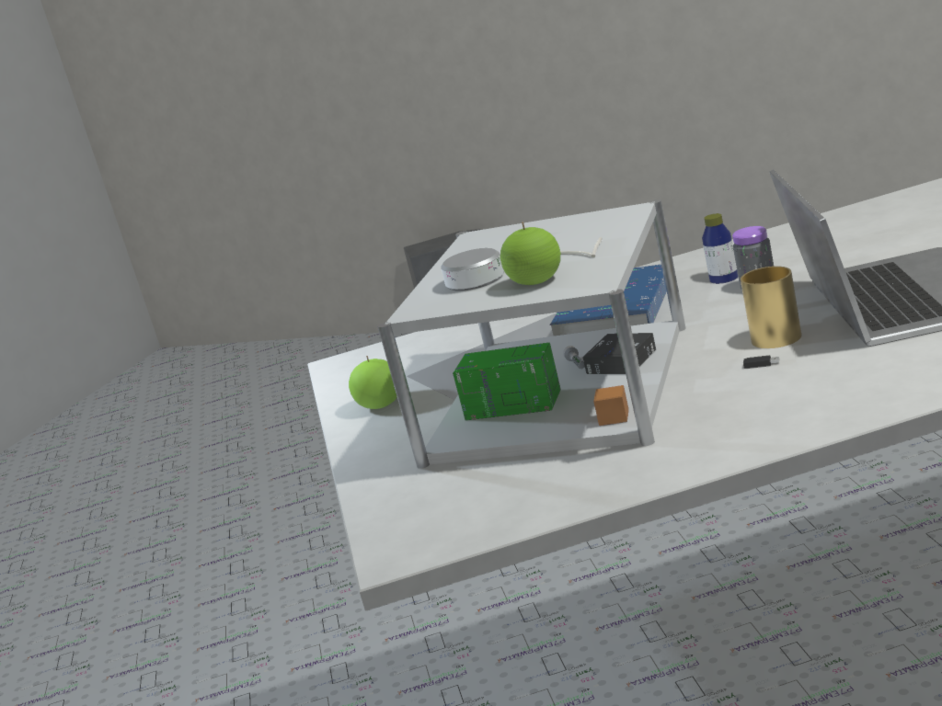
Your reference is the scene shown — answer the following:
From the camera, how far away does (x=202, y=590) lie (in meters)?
3.599

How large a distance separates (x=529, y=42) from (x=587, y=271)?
3051mm

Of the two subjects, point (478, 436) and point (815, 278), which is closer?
point (478, 436)

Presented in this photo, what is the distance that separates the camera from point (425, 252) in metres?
4.861

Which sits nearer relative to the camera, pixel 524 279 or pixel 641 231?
pixel 524 279

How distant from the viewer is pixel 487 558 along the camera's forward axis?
1.512m

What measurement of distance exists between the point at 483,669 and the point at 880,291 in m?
1.400

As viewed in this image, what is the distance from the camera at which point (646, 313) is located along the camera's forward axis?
2050 mm

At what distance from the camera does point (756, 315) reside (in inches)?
73.33

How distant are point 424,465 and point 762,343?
533 millimetres

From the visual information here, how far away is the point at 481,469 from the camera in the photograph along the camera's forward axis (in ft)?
5.652

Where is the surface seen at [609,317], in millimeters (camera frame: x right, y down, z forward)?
(225, -58, 2071)

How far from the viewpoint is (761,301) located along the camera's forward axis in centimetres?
184.7

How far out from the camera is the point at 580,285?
1663 mm

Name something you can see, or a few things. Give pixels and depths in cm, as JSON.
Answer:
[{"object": "jar", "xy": [752, 250], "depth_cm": 206.7}, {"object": "mug", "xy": [771, 307], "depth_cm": 184.7}]

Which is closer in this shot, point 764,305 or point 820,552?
point 764,305

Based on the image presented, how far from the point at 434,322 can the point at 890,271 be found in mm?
788

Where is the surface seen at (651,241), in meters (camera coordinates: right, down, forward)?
(0.669, -0.413, 4.709)
